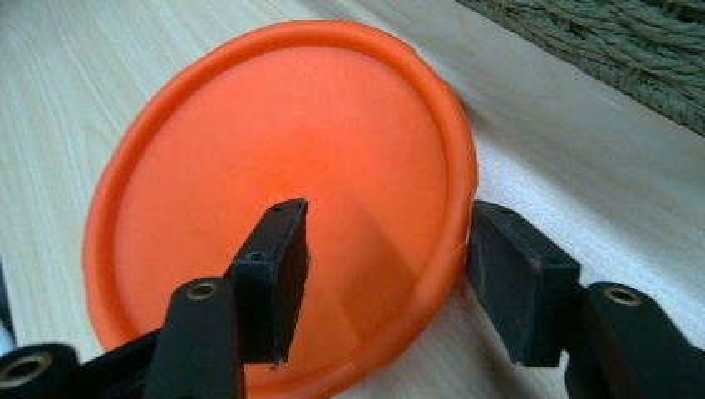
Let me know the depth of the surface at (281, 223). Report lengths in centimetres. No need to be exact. 9
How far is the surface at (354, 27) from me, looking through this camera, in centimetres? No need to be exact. 15
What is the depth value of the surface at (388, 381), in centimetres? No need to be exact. 11
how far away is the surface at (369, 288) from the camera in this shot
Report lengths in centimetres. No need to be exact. 12
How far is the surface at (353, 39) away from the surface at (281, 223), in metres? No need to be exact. 0.10
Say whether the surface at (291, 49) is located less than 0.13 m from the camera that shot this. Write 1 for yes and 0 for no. 0
